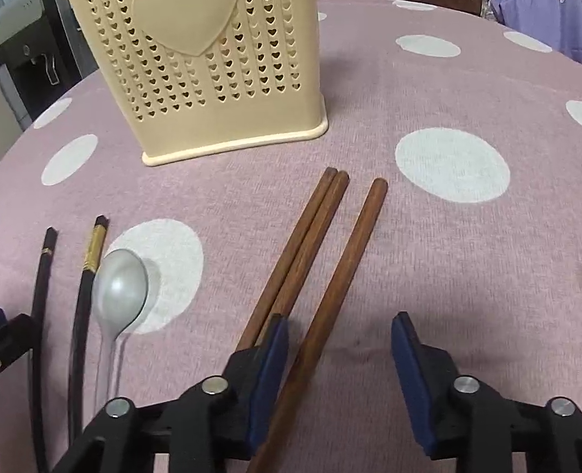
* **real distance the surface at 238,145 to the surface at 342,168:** 0.070 metres
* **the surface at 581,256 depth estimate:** 0.123 metres
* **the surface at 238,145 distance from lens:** 0.209 metres
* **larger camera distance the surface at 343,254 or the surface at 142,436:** The surface at 343,254
